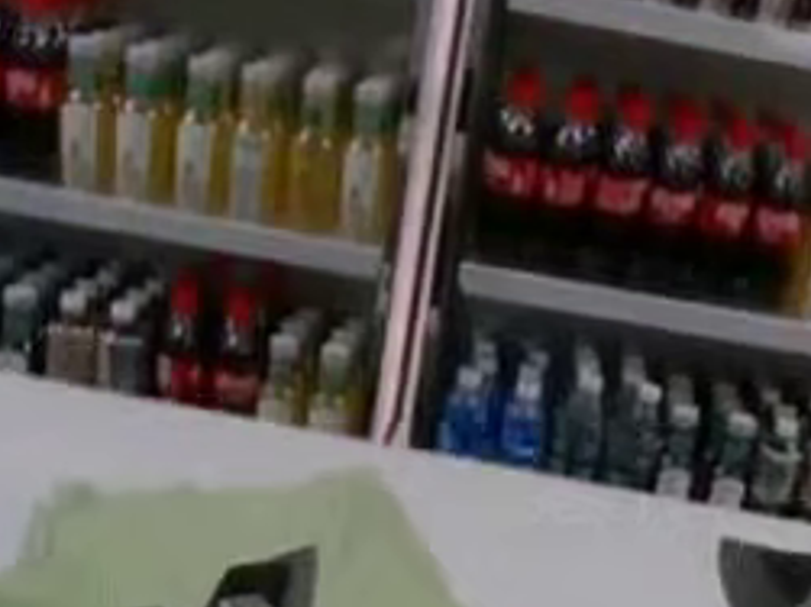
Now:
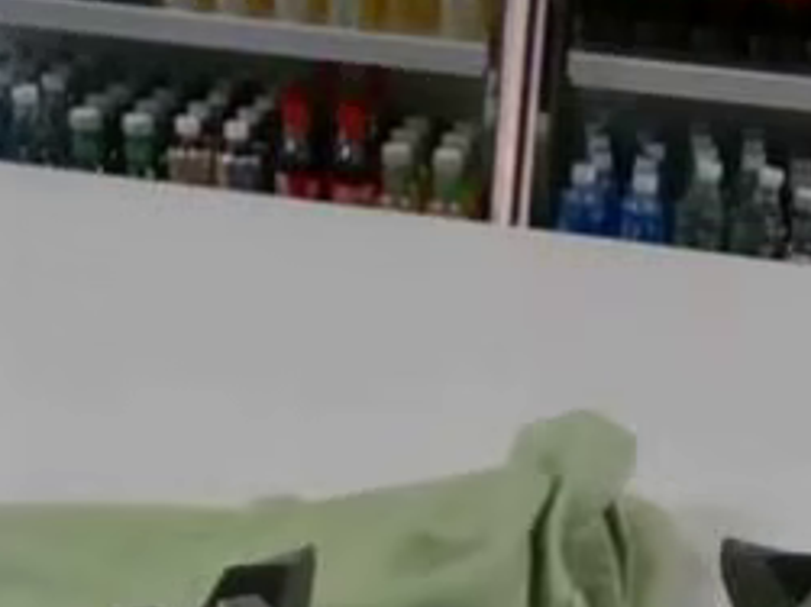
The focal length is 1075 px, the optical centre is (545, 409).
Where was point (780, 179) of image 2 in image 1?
[658, 394]
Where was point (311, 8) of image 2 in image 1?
[211, 201]
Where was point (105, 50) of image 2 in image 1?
out of view
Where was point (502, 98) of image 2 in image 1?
[393, 300]
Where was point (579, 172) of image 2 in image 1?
[465, 376]
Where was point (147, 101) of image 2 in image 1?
[33, 275]
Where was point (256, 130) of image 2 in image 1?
[143, 312]
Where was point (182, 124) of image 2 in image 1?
[67, 300]
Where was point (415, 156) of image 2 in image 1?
[302, 349]
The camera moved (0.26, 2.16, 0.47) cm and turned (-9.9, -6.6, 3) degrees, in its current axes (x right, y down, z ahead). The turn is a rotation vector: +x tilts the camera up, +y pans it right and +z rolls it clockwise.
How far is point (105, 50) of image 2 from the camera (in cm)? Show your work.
Match in image 1: out of view, so can't triangulate
Depth ~ 161.5 cm
